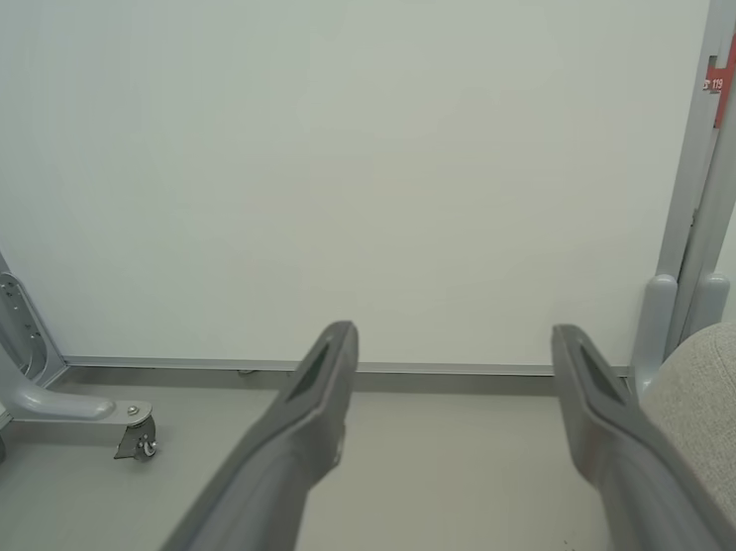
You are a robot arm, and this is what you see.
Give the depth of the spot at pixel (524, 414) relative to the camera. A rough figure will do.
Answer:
Maybe 73 cm.
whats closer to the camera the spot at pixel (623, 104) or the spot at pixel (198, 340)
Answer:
Pretty sure it's the spot at pixel (623, 104).
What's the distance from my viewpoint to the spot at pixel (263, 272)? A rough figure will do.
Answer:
Approximately 73 cm.
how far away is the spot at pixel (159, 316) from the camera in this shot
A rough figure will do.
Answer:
The depth is 81 cm.
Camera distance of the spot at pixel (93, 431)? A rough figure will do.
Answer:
That's 83 cm.
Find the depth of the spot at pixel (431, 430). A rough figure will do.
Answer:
It's about 73 cm away.
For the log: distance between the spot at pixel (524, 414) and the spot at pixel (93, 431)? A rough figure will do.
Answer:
Roughly 69 cm in a straight line.
